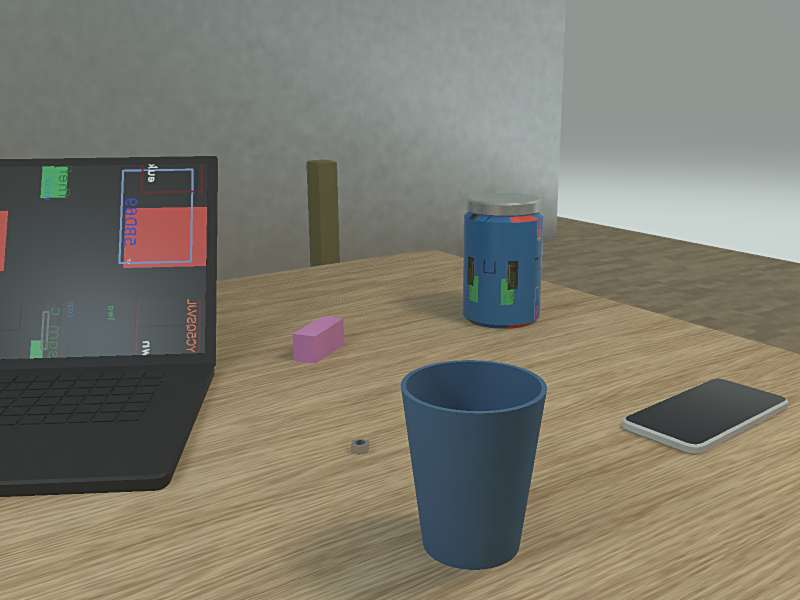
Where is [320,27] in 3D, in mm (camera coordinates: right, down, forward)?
(-401, -1373, 4217)

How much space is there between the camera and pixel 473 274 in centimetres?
92.2

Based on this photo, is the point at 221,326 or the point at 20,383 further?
the point at 221,326

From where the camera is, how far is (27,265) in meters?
0.80

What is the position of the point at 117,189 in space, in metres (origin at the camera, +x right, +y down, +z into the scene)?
(-0.279, -0.109, 0.827)

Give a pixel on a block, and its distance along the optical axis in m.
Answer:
(318, 339), 0.822 m

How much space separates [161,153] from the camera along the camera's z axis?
12.165 ft

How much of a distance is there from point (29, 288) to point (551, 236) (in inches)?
215.74

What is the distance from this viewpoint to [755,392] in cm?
71.8

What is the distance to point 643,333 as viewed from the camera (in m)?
0.91

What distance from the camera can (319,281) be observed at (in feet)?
3.74

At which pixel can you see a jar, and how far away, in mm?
[502, 260], 900 mm

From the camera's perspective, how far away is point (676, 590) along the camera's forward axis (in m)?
0.46

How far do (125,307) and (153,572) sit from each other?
1.215ft

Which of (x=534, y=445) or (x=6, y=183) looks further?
(x=6, y=183)

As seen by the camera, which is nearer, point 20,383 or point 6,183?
point 20,383

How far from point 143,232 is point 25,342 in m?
0.15

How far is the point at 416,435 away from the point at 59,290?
18.81 inches

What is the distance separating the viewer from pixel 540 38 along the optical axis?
18.193 feet
